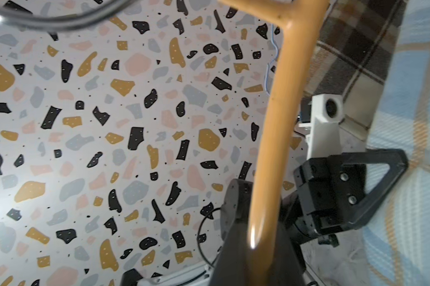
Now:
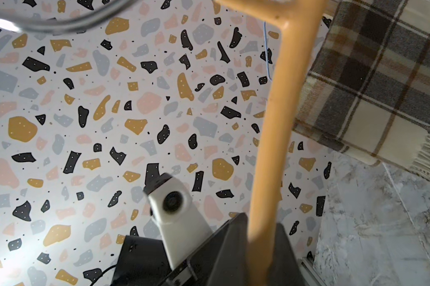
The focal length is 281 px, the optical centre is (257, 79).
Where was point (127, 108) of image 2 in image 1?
[114, 68]
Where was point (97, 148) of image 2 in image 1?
[79, 106]
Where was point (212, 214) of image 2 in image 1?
[195, 184]
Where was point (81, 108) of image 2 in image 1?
[64, 62]
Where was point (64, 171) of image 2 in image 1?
[42, 126]
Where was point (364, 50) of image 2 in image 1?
[370, 24]
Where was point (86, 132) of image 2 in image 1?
[69, 88]
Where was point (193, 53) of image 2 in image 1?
[188, 18]
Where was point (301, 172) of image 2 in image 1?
hidden
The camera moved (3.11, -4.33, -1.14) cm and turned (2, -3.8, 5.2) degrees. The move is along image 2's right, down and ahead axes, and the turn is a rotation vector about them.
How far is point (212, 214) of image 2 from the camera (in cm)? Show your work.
Same point in image 1: (195, 184)
Lens distortion: small, but non-square pixels can throw off triangulation
Depth ≈ 77.6 cm
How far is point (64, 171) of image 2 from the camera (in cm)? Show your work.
Same point in image 1: (42, 126)
Lens distortion: small, but non-square pixels can throw off triangulation
Depth ≈ 69.5 cm
